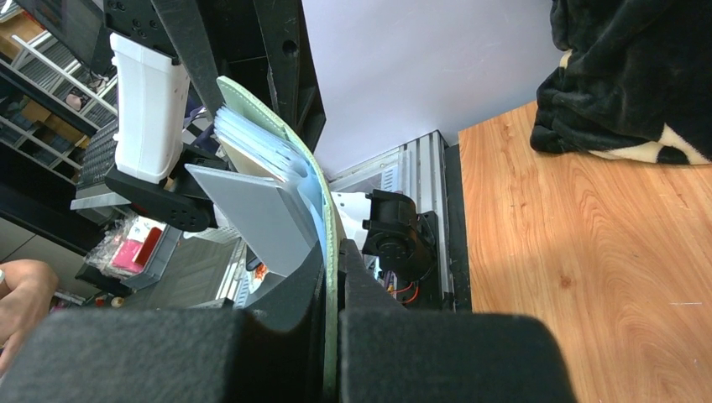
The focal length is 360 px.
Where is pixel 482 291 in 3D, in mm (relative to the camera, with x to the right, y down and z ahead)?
(172, 122, 476)

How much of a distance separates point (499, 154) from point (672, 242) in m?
0.268

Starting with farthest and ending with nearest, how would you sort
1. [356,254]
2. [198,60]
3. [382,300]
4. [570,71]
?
1. [570,71]
2. [198,60]
3. [356,254]
4. [382,300]

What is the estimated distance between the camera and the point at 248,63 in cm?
21.5

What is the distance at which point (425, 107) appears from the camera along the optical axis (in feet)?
2.299

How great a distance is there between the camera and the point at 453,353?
3.2cm

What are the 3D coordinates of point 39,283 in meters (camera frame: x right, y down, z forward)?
(-0.722, 0.194, 0.824)

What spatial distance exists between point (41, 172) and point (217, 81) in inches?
185.29

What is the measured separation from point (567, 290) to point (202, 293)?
255.5cm

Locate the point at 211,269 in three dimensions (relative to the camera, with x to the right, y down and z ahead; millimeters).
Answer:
(-1051, 526, 2678)

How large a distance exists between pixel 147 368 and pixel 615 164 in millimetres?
573

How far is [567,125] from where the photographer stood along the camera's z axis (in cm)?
50.6

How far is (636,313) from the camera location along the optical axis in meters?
0.363

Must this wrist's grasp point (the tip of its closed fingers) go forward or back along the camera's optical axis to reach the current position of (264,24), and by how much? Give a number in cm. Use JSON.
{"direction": "forward", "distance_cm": 3.7}

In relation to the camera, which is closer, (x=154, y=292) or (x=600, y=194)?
(x=600, y=194)

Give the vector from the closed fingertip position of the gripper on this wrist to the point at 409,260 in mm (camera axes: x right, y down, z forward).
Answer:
(82, 63, 336)

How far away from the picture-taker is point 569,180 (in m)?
0.496

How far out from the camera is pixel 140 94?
0.329m

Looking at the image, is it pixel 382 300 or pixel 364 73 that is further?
pixel 364 73

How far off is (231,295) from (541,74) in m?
0.770

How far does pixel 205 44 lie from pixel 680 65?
450 millimetres

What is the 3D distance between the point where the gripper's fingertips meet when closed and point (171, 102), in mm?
277

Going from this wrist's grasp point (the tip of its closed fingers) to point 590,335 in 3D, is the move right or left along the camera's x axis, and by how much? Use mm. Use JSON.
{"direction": "right", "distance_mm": 256}

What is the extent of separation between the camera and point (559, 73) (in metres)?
0.503

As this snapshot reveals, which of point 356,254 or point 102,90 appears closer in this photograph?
point 356,254

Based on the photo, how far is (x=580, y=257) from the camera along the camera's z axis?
427mm

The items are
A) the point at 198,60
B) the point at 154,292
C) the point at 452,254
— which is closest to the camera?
the point at 198,60
